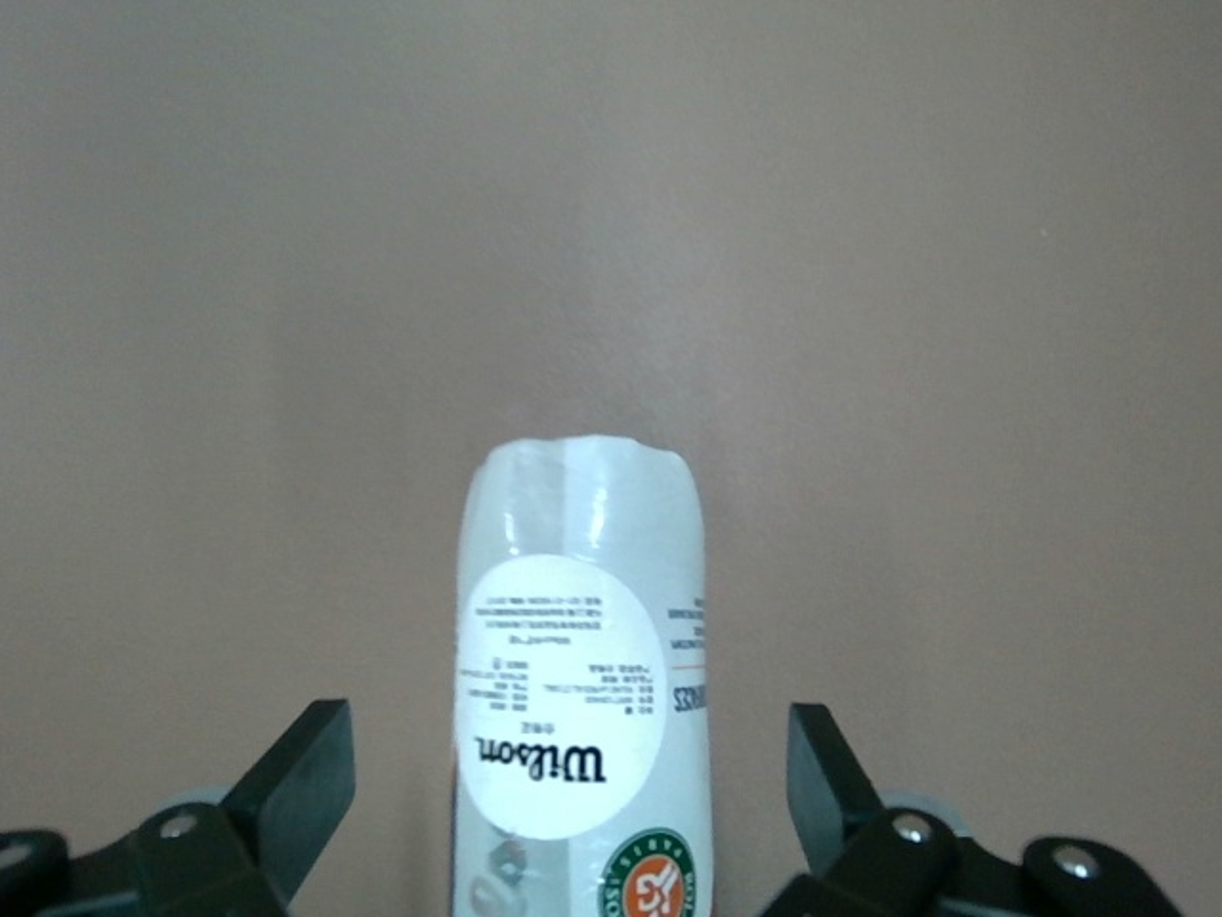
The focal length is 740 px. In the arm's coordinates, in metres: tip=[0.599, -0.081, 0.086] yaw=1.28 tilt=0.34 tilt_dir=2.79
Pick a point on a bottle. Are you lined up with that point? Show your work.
Bottle: at (583, 812)
Where the gripper would land: (575, 735)
Offset right in the picture ≈ 0.002 m
Offset up in the picture ≈ -0.018 m
Picture right, in the arm's axes = (cos(yaw), sin(yaw)) = (cos(1.28), sin(1.28)) = (0.287, 0.958)
Picture up, in the arm's axes = (-sin(yaw), cos(yaw)) = (-0.958, 0.287)
Move = offset right * picture right + offset up * picture up = 0.002 * (0.287, 0.958) + (-0.018) * (-0.958, 0.287) = (0.018, -0.003) m
Goal = tip + move = (0.599, -0.081) + (0.018, -0.003) = (0.617, -0.084) m
Distance to move = sqrt(0.018^2 + (-0.003)^2) = 0.018 m
Lined up (within 0.02 m)? 0.018 < 0.02, so yes
